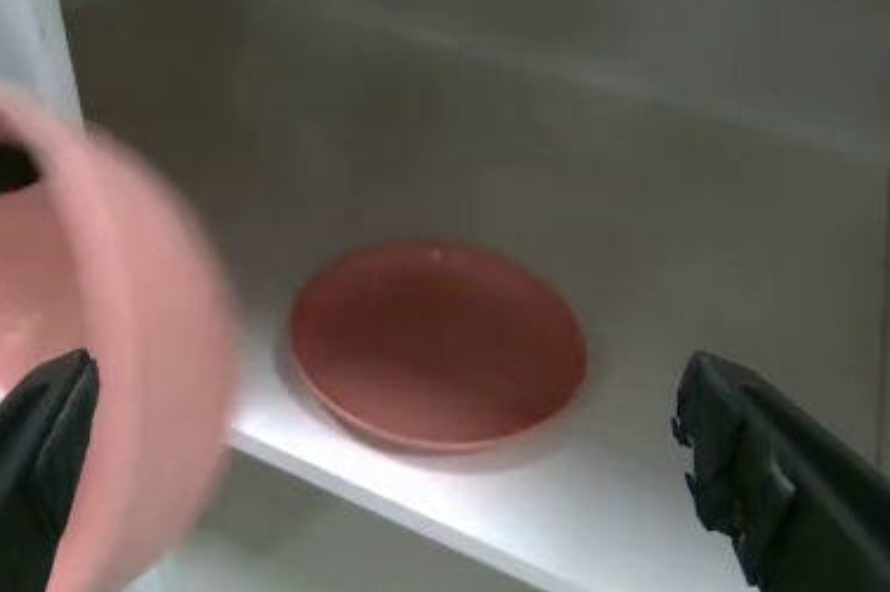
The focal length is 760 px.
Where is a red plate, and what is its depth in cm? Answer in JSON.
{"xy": [435, 343], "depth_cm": 41.6}
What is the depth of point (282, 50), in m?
0.673
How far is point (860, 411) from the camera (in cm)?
41.1
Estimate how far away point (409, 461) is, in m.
0.382
